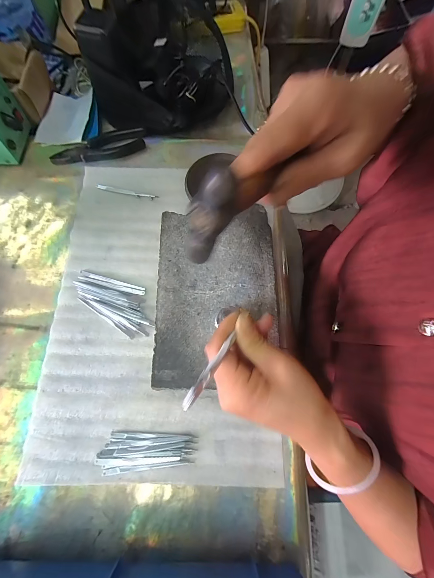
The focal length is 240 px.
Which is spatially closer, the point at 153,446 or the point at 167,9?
the point at 153,446

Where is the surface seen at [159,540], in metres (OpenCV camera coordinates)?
(-0.067, 0.295, 0.282)

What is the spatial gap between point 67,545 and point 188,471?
154 millimetres

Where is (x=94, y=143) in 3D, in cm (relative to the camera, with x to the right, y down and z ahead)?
(-21.5, -25.6, 42.3)

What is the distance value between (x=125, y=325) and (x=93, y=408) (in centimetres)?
11.2

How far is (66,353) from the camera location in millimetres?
332

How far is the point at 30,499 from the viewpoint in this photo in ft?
0.940

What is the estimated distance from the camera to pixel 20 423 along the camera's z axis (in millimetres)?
311

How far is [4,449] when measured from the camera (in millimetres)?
304

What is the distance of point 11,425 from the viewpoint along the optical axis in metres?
0.310

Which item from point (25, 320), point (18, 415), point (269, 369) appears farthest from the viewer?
point (25, 320)

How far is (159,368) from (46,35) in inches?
25.61

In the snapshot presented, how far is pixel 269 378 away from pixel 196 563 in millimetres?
258

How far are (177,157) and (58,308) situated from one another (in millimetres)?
318

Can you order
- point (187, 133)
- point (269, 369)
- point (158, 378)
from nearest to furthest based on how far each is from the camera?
point (269, 369), point (158, 378), point (187, 133)

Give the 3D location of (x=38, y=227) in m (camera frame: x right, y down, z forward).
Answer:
(-0.290, -0.100, 0.389)

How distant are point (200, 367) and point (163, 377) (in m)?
0.044

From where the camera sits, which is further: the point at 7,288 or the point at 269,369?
the point at 7,288

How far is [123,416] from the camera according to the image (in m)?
0.310

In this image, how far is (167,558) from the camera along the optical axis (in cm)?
27.6

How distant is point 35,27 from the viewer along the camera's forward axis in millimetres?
433

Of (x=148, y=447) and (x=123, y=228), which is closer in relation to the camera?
(x=148, y=447)

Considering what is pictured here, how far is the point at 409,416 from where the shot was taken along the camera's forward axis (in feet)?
0.622
